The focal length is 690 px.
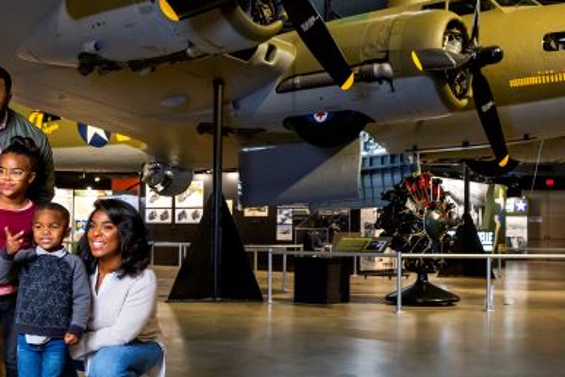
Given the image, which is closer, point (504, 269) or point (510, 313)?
point (510, 313)

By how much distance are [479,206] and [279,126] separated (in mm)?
12721

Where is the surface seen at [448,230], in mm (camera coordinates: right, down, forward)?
(2664, 668, 10927)

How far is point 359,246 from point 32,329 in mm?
8107

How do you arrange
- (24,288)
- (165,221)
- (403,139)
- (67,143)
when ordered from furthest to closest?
1. (165,221)
2. (67,143)
3. (403,139)
4. (24,288)

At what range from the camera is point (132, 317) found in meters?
3.53

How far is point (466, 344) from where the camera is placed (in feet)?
22.7

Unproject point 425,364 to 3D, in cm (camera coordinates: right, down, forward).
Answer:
(123, 151, 581)

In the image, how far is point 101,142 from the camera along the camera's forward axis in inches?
653

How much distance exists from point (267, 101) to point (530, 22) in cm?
408

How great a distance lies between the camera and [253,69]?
398 inches

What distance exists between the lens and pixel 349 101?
10110 millimetres

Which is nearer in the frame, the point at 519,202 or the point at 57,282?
the point at 57,282

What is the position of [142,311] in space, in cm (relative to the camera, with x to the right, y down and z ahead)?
(-72, 64, 353)

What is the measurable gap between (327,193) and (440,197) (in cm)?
183

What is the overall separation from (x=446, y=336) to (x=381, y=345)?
3.34 ft

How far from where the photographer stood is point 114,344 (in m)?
3.50

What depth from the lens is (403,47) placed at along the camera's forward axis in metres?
9.49

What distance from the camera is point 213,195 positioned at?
34.3ft

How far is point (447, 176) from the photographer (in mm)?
21143

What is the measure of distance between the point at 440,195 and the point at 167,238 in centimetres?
1281

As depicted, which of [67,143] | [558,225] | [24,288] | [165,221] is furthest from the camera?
[558,225]

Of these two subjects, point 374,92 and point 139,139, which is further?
point 139,139
